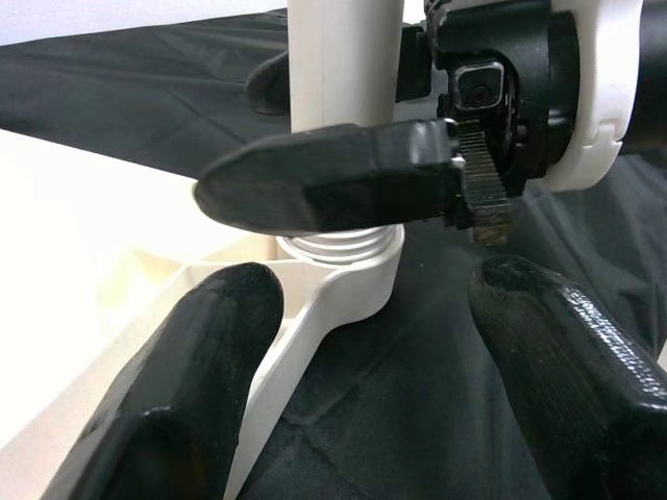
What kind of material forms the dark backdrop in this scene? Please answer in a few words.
Wrinkled black fabric or sheeting
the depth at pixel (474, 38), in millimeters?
Approximately 98 mm
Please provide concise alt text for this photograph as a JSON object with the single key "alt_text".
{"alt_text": "A robotic gripper with black fingers around an upright white cylinder above a white plastic part, seen between the dark fingers of another gripper."}
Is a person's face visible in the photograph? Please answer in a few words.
No, no face is visible.
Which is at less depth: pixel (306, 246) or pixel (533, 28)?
Pixel (533, 28)
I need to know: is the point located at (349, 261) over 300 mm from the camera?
No
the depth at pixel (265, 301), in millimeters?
Approximately 87 mm
